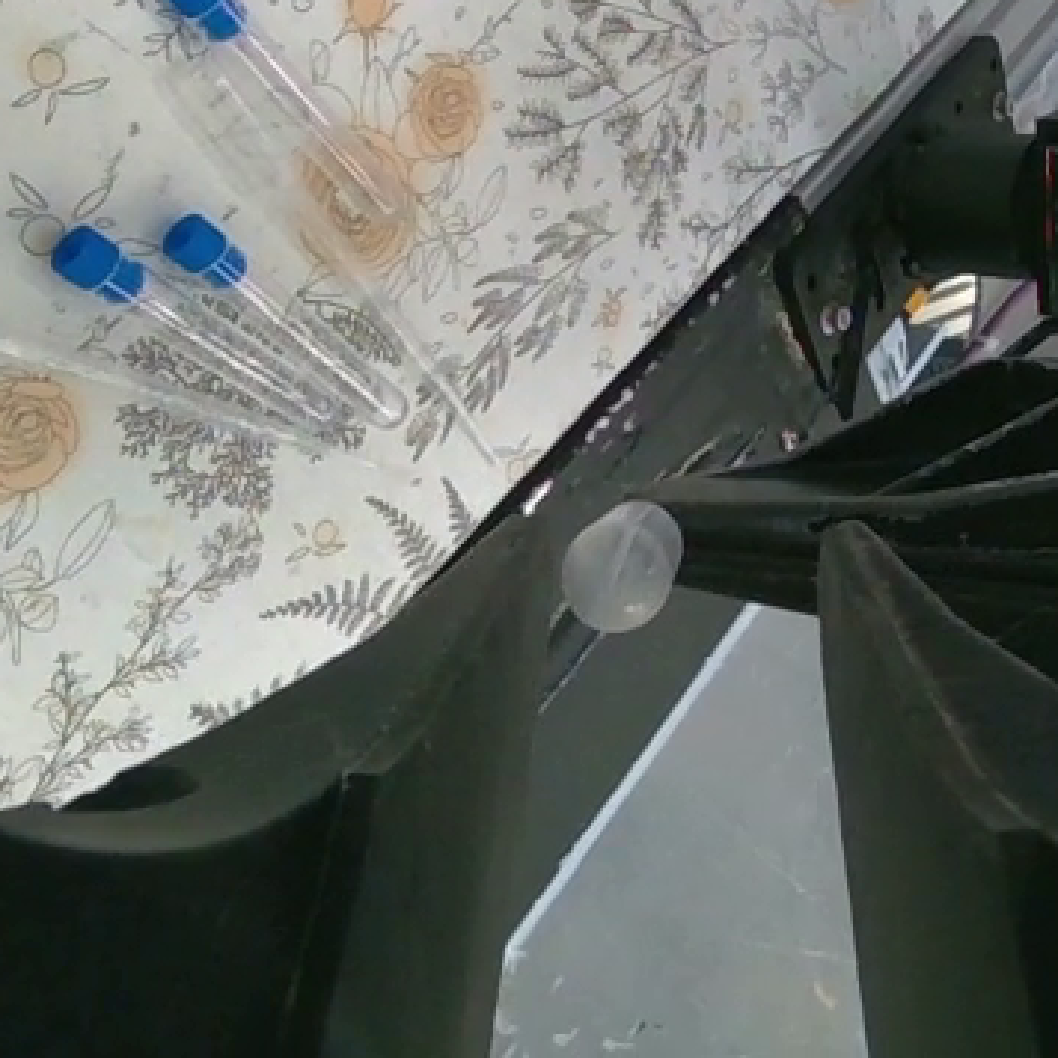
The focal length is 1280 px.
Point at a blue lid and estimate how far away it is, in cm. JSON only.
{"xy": [90, 260], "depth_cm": 28.2}
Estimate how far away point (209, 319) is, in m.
0.317
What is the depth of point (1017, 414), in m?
0.215
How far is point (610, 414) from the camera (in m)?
0.444
